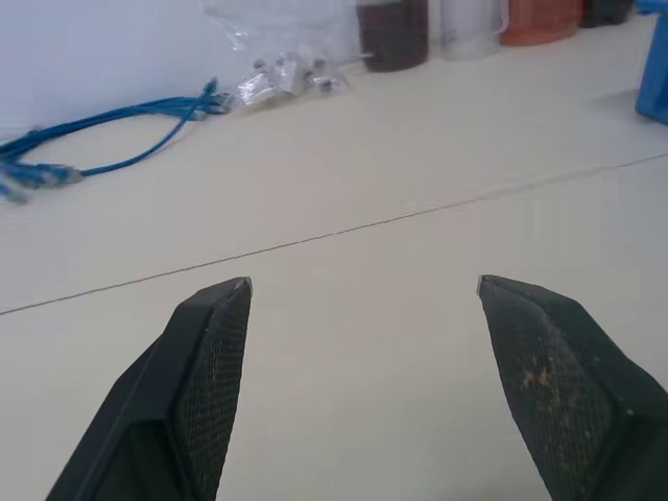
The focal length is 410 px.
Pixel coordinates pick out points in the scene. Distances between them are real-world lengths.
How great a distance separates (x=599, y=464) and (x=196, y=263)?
0.261m

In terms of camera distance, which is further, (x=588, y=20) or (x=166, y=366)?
(x=588, y=20)

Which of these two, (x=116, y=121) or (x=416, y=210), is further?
(x=116, y=121)

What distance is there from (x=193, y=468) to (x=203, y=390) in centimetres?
1.1

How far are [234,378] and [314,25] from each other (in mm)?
590

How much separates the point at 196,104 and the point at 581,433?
53.8 centimetres

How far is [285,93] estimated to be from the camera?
19.57 inches

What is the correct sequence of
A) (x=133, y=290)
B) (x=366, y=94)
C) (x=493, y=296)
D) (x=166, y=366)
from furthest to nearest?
1. (x=366, y=94)
2. (x=133, y=290)
3. (x=493, y=296)
4. (x=166, y=366)

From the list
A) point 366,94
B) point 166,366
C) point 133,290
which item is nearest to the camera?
point 166,366

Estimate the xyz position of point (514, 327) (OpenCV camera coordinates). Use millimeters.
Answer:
(37, 15, 84)

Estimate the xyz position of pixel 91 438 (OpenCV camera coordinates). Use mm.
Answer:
(-34, 26, 58)

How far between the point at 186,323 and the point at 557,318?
6.5cm

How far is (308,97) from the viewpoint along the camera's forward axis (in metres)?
0.522

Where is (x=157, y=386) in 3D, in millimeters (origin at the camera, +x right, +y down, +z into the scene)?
(-26, 20, 61)

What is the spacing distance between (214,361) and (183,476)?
0.018 metres

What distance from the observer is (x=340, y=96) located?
20.06 inches

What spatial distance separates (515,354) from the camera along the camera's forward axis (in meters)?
0.084

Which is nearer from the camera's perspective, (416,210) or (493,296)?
(493,296)

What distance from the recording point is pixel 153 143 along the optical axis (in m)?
0.494

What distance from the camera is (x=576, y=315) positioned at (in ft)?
0.235

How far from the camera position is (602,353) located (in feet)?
0.208

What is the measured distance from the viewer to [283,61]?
0.528 meters

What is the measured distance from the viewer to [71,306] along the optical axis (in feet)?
0.897
